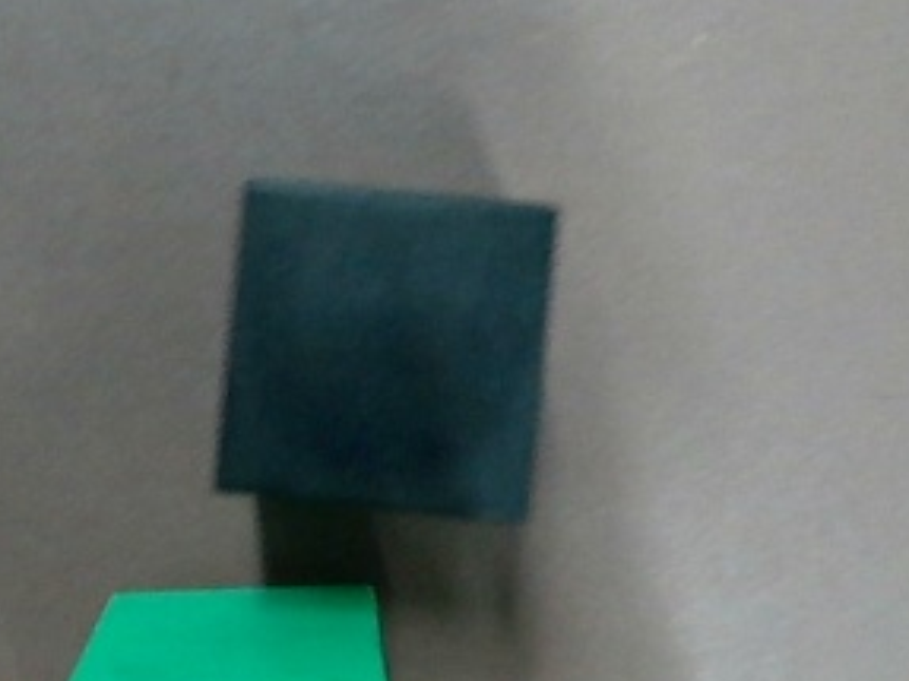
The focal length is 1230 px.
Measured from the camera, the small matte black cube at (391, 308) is 5 in away.
